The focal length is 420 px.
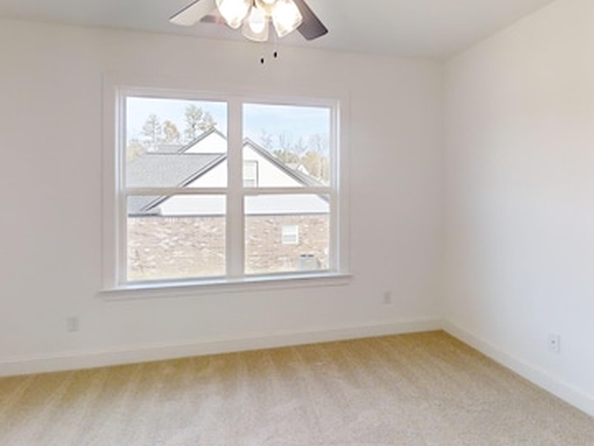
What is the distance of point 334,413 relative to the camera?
8.10 ft

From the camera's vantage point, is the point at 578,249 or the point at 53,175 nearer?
the point at 578,249

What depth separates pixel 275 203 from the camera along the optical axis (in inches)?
144

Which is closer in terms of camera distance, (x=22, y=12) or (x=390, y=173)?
(x=22, y=12)

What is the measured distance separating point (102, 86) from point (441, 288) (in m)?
3.37

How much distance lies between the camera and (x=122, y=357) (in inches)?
127

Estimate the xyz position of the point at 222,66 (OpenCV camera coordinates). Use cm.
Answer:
(-59, -126, 340)

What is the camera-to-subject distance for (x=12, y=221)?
3051mm

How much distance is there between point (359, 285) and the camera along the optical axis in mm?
3769

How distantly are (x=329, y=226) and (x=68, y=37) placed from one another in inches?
98.1

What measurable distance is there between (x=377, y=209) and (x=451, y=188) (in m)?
0.72

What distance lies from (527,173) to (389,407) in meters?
1.90

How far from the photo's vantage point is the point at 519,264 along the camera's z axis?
305cm

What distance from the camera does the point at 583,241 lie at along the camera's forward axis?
8.29 ft

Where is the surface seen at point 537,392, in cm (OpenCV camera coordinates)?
(159, 112, 271)

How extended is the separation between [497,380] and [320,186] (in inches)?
81.3

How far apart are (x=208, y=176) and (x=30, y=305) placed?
1.60 m

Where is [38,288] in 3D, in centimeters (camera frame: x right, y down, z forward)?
(-187, 48, 310)

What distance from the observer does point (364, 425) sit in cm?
234

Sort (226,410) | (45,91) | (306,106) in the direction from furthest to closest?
(306,106), (45,91), (226,410)

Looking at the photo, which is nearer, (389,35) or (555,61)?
(555,61)

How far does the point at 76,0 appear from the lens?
8.95 feet

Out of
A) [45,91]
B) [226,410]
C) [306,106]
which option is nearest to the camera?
[226,410]
